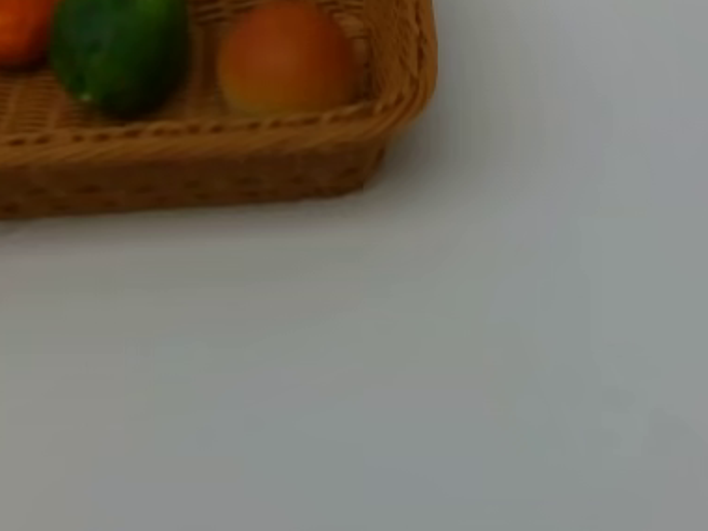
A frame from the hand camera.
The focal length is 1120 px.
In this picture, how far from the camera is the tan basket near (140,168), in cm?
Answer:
about 49.9 centimeters
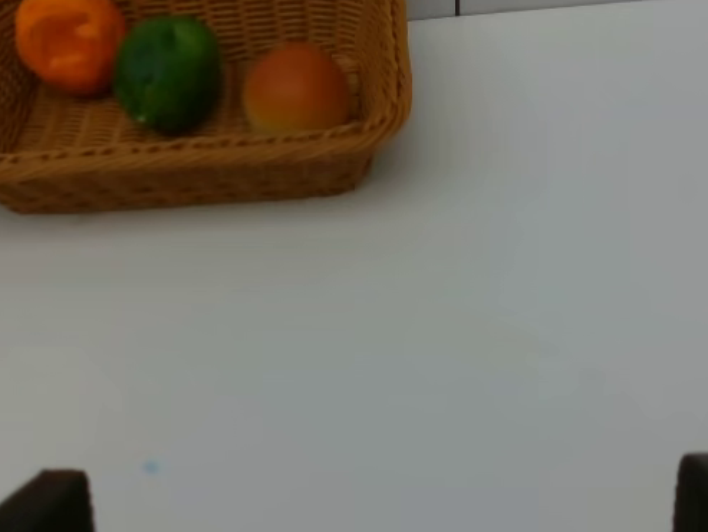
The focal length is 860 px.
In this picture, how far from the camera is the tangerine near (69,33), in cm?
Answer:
about 56.7 centimeters
